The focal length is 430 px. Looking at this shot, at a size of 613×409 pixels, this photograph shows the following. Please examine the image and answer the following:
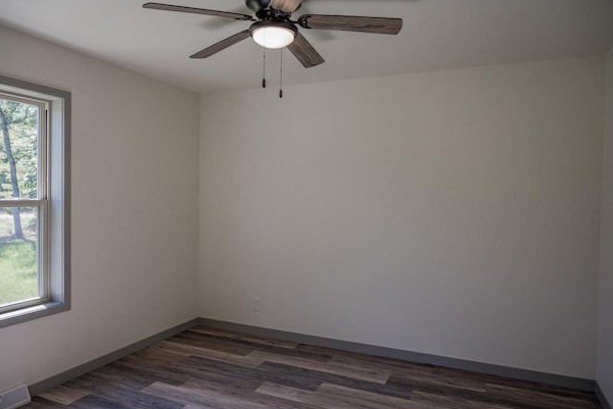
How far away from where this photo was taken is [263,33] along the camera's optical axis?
2.14 metres

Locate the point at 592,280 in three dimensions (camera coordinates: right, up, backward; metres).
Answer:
(2.13, -0.57, -3.25)

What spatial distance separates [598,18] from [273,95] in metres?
2.69

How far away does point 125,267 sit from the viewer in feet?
12.3

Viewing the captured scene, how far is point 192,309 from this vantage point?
4.65 m

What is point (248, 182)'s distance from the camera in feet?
14.6

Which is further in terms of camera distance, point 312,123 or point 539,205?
point 312,123

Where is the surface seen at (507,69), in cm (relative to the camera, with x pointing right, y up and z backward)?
(160, 107, -346)

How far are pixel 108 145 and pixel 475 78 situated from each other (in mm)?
3079

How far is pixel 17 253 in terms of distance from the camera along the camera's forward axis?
9.91 ft

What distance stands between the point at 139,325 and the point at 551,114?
392 cm

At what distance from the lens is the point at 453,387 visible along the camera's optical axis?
3280 millimetres

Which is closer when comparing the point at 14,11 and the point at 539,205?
the point at 14,11

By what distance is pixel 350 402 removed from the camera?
9.91 ft

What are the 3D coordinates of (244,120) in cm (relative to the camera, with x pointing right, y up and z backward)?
(-64, 87, -445)

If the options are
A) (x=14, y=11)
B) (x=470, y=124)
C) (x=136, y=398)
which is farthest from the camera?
(x=470, y=124)

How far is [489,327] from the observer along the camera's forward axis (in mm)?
3529

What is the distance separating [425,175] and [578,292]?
144 centimetres

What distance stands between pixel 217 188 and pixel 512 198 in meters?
2.84

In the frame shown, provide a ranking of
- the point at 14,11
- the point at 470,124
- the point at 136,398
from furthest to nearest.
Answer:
the point at 470,124, the point at 136,398, the point at 14,11

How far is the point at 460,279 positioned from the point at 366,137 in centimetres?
148

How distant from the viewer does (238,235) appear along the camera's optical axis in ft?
14.7

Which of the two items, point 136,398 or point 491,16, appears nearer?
point 491,16
